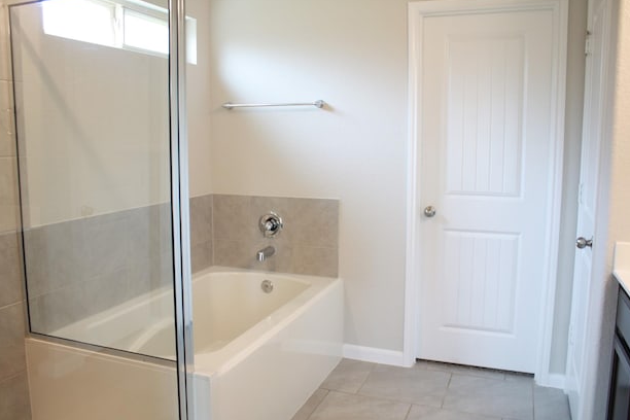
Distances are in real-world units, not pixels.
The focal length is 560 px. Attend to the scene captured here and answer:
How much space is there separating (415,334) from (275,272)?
909mm

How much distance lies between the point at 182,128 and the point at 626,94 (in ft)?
4.98

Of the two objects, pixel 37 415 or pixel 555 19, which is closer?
pixel 37 415

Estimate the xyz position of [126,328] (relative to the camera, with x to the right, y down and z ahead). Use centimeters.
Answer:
(-77, 48, 225)

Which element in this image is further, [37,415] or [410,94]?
[410,94]

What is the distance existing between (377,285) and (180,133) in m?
1.66

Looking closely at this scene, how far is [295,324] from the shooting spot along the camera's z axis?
267 centimetres

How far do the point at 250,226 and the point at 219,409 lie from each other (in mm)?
1535

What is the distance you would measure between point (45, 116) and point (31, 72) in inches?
6.7

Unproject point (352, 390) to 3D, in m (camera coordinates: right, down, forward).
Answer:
(0.20, 0.94, 2.90)

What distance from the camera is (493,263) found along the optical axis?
3.04 meters

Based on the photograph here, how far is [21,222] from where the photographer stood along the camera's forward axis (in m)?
2.13

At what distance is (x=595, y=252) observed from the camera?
81.5 inches

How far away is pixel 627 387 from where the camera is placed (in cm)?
171

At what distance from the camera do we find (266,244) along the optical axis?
11.2 feet

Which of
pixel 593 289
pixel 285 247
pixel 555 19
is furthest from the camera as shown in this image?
pixel 285 247

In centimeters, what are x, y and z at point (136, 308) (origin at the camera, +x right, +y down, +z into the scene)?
(-73, 40, 227)

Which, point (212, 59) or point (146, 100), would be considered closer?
point (146, 100)

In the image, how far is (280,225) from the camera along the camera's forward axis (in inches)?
132

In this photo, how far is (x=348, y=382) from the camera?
2.99 m

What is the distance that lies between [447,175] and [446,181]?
0.03 meters

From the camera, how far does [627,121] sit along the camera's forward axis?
1869 millimetres

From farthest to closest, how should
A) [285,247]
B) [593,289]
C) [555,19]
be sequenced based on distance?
[285,247] > [555,19] > [593,289]
